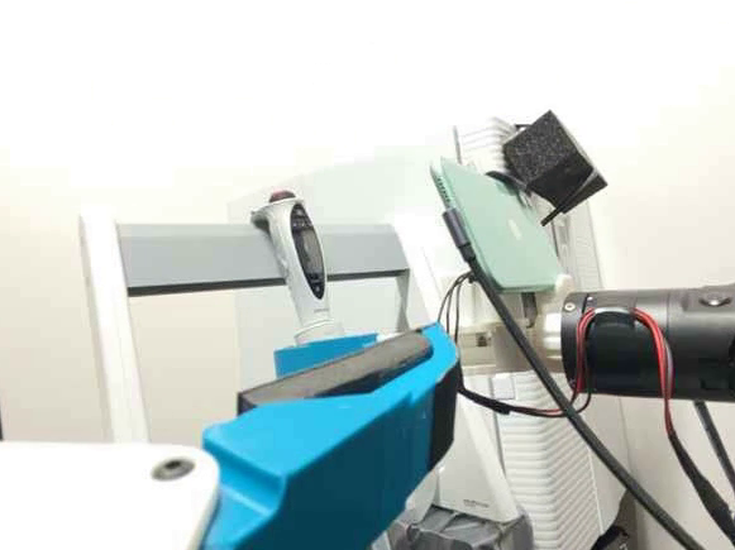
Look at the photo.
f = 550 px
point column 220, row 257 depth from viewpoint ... 41.7cm.
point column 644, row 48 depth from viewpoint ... 72.2cm.
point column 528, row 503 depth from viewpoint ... 50.0cm.
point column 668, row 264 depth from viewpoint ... 71.3cm.
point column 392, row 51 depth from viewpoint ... 97.9cm.
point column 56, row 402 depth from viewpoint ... 77.3cm.
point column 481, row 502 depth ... 46.6cm.
